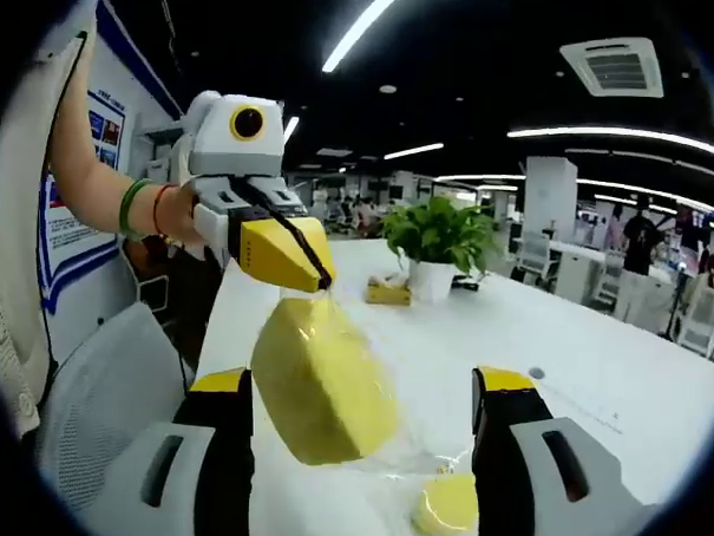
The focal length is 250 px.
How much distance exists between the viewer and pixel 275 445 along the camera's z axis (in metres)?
0.251

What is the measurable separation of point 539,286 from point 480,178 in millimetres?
3208

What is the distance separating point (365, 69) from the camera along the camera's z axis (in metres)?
2.443

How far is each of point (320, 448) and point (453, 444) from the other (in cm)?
26.6

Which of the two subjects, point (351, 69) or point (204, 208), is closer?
point (204, 208)

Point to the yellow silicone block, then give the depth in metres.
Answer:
(322, 383), 0.094 metres

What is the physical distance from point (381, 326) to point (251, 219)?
20.51 inches

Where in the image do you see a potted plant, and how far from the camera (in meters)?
(437,237), 0.652 meters

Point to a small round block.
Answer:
(445, 507)

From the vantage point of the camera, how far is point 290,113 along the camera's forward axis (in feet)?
12.396

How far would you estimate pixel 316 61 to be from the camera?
2.269 meters

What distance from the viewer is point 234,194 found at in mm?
148

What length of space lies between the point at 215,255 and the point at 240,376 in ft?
3.802

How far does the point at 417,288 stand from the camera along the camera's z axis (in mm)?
747

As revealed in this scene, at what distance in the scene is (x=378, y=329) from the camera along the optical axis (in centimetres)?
58.5

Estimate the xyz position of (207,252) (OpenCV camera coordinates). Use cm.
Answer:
(-72.1, -7.3, 104.2)

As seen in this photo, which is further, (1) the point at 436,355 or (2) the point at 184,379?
(1) the point at 436,355

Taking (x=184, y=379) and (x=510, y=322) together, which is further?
(x=510, y=322)

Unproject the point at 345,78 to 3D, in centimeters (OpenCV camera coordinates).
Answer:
(-17.6, -258.8, 268.8)

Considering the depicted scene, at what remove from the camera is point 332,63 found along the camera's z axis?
2017mm

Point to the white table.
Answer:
(643, 373)
